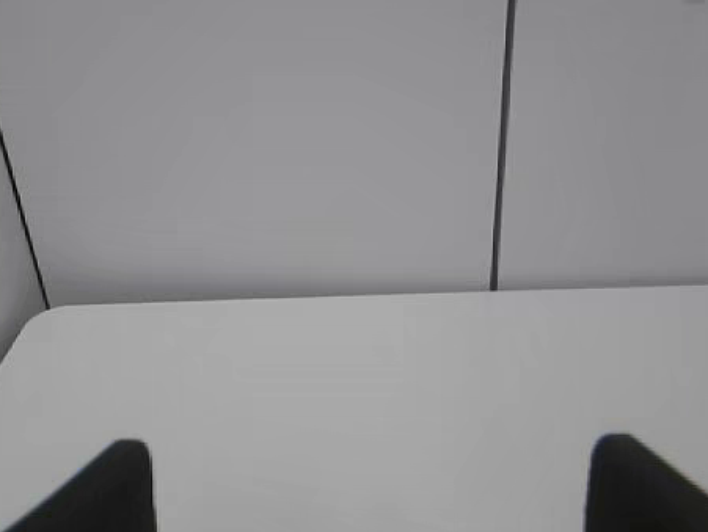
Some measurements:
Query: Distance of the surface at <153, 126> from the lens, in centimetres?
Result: 62.3 centimetres
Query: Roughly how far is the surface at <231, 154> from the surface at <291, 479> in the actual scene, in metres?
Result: 0.277 metres
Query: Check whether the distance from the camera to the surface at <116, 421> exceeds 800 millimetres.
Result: no
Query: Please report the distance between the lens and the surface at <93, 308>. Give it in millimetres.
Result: 671 millimetres
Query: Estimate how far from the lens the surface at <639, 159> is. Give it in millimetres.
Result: 633 millimetres
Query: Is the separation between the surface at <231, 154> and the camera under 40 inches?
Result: yes
